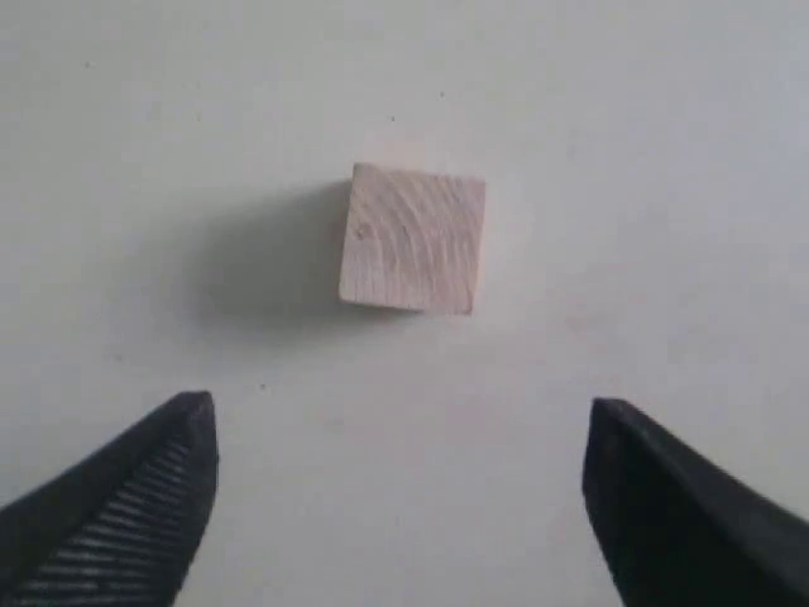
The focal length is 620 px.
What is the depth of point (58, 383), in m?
0.210
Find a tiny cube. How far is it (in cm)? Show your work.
Pixel: (411, 252)
Opposite edges: (404, 307), (421, 172)
Span in pixels = √((421 − 404)² + (307 − 172)²) = 136 px
Physical span ≈ 3.9 cm
Distance from the camera = focal length × physical span ÷ span in pixels = 620 × 3.9 ÷ 136 = 17.8 cm
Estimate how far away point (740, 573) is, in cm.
7.1
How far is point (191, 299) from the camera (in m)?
0.212
